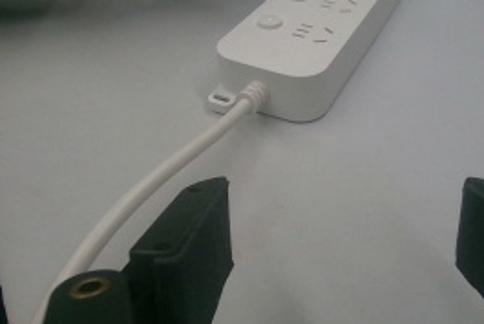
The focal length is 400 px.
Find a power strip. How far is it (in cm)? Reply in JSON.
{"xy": [296, 46], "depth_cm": 22.4}
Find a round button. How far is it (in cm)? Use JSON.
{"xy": [271, 21], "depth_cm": 24.1}
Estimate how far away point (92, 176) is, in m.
0.197
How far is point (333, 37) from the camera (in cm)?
23.1
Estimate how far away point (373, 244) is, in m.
0.174
